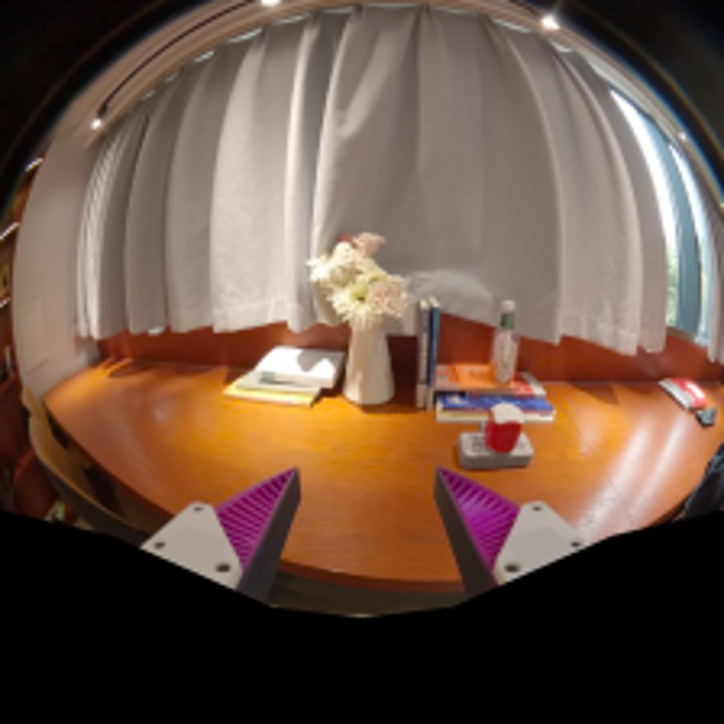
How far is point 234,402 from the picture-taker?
70.0cm

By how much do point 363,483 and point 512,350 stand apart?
0.433 meters

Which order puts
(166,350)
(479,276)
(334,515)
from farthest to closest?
(166,350), (479,276), (334,515)

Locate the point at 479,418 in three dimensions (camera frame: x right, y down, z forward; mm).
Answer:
(258, 126, 576)

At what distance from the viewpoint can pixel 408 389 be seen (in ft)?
2.454

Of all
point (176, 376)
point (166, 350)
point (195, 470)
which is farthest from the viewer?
point (166, 350)

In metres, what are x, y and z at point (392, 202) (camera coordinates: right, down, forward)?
(0.079, -0.419, 0.659)

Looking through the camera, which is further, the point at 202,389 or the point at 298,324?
the point at 202,389

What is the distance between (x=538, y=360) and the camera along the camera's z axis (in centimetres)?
72.1

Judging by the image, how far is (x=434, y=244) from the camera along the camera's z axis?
0.693 m

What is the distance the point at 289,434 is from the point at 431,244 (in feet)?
1.937

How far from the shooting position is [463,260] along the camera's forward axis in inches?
27.47

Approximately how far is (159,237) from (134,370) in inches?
24.76

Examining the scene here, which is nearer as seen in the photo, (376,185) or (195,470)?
(195,470)

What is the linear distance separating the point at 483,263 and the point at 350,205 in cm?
38.0

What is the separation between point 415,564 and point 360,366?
1.493 feet

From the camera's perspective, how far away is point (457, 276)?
0.710m

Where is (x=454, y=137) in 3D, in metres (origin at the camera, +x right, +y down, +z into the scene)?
(0.244, -0.598, 0.542)

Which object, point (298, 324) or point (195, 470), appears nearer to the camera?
point (195, 470)

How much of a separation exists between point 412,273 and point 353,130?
1.331 feet

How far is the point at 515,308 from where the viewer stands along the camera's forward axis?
642mm

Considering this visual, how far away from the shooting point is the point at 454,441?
1.729 ft

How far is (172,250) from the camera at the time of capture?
0.682 metres
